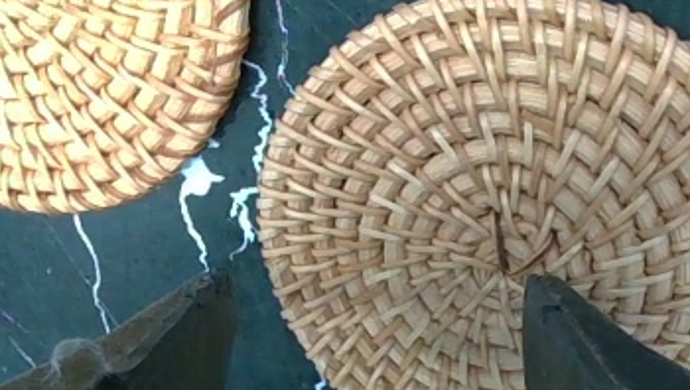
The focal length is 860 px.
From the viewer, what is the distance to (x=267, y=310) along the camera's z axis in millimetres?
182

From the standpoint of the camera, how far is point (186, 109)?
0.161 meters

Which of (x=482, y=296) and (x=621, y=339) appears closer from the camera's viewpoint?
(x=621, y=339)

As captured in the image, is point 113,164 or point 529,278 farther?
point 113,164

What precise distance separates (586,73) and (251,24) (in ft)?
0.205

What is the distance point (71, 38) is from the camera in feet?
0.537

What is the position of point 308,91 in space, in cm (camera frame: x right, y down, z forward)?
(-0.6, -1.7, 14.1)

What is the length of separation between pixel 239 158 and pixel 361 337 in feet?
0.139

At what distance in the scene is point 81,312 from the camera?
0.199 metres

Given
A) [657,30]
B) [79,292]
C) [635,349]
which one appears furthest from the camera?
[79,292]

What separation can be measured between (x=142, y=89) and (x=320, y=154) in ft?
0.135

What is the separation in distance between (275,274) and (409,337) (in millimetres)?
27

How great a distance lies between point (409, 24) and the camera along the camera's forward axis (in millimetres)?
132

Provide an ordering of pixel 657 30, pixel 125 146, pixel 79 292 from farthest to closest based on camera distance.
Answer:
pixel 79 292, pixel 125 146, pixel 657 30

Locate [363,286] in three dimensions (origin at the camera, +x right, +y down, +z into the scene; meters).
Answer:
(0.004, 0.016, 0.152)

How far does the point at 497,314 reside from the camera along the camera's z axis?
0.146 meters

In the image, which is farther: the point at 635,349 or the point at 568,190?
the point at 568,190

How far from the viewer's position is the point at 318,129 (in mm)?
142

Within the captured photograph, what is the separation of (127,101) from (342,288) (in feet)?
0.178

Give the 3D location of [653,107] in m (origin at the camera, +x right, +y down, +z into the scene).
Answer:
(0.046, -0.013, 0.124)

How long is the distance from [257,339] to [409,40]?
0.081 metres

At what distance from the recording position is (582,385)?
0.301 ft

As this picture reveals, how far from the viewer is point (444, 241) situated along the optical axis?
0.471 ft
